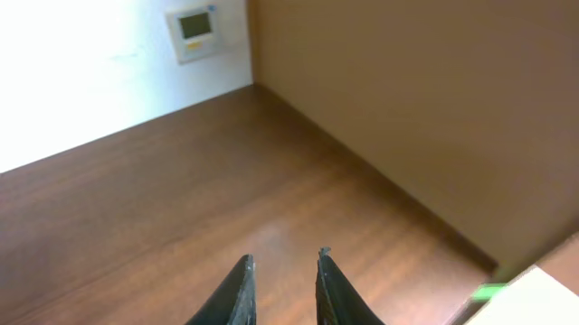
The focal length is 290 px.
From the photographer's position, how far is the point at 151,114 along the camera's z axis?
2.702 feet

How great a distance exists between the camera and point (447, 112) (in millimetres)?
481

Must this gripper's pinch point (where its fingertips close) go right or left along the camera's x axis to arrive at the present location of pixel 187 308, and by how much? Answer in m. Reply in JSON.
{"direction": "left", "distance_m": 0.156}

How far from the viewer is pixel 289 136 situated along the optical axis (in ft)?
2.52

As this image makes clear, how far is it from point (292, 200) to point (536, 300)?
4.464 ft

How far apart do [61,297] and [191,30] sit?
641 mm

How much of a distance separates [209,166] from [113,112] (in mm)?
310

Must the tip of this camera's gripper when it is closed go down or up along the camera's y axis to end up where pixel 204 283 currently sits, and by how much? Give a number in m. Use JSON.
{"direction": "down", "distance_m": 0.169}

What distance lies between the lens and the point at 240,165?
69.4cm

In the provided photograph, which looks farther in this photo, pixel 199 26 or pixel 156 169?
pixel 199 26

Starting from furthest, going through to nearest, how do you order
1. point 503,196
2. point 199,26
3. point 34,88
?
point 199,26, point 34,88, point 503,196

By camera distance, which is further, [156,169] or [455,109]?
[156,169]

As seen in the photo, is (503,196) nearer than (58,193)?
Yes

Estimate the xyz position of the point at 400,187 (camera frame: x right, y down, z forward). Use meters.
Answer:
(0.248, 0.056, 0.641)

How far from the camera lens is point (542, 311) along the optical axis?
48.64 inches

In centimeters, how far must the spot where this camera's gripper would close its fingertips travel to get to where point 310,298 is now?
42.3

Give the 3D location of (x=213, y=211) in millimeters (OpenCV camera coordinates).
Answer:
(-150, 102, 597)

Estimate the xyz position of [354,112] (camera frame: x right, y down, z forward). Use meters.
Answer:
(0.153, -0.112, 0.666)

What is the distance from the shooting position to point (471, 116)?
450mm

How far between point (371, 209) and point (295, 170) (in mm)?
190

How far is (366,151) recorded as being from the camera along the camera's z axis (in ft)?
2.25

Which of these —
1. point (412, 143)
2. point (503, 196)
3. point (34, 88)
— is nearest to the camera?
point (503, 196)

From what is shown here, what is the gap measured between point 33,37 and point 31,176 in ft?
1.01

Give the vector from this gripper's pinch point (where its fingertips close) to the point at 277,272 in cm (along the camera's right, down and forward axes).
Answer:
(-1.6, 15.5, 40.9)

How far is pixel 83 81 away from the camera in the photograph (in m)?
0.68

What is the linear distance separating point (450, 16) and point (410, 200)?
0.35 m

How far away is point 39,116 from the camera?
666mm
